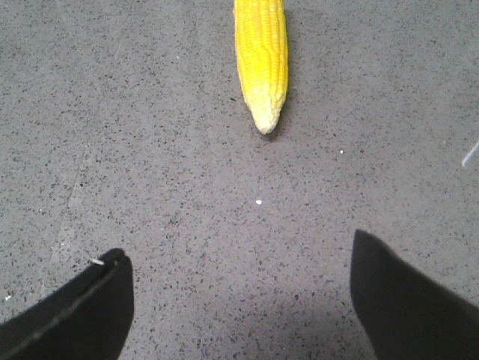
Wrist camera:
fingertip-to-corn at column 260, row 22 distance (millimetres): 281
